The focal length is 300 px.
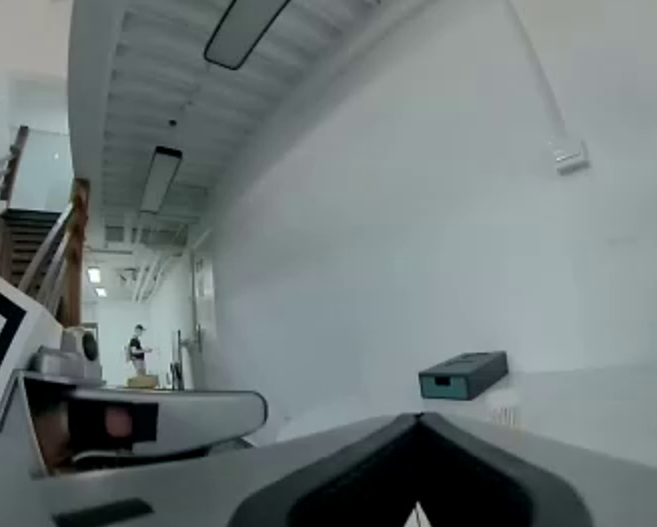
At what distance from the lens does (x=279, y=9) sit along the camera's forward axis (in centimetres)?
111.2

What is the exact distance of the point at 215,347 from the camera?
3056mm

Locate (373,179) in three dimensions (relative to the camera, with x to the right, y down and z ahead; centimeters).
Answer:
(18.0, -35.6, 125.0)

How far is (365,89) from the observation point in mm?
1341

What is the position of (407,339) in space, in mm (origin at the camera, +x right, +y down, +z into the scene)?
(280, 281, 1061)

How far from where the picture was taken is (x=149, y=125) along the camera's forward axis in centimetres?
226.8

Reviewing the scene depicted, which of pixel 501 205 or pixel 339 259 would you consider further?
pixel 339 259

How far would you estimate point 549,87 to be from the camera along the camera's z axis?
2.141ft

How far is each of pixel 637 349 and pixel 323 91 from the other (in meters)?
1.862

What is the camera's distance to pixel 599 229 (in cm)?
54.9

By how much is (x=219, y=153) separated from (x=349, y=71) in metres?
1.732

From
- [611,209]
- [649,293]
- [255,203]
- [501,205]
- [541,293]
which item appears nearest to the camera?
[649,293]

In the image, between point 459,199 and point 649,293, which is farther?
point 459,199

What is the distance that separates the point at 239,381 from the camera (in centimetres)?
249.5

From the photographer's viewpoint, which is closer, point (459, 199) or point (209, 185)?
point (459, 199)

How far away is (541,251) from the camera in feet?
2.223

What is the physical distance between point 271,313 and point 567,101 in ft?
6.125

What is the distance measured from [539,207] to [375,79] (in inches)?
39.57

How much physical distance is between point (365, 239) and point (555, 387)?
908 millimetres

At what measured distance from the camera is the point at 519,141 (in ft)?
2.415

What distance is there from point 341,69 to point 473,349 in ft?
5.104

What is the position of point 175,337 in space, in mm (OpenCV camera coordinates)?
(-2065, 956, 4013)

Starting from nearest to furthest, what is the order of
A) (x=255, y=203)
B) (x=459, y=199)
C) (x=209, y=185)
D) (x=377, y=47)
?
(x=459, y=199) < (x=377, y=47) < (x=255, y=203) < (x=209, y=185)
